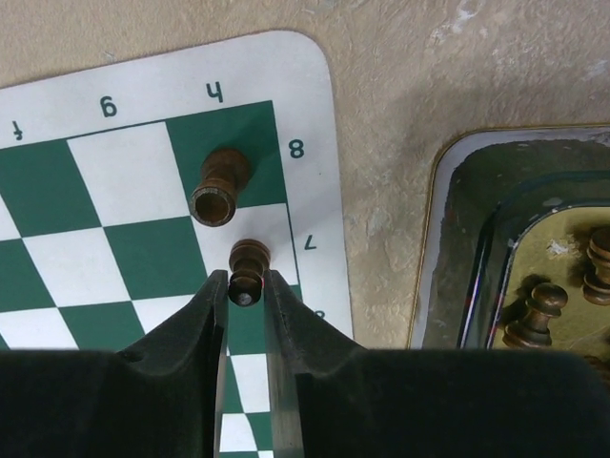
In the direction the gripper is pointing, how far off is the small dark pawn near (249, 261)? Reply in plain English. -> Roughly 0.6 cm ahead of the tips.
side-to-side offset of the board near (24, 242) from fingertips
Reply in plain English. -> Probably 9.3 cm left.
How much does the wrist need to advance for the fingertips to be even with the board near (24, 242)? Reply in plain English. -> The board near (24, 242) is 2.4 cm ahead.
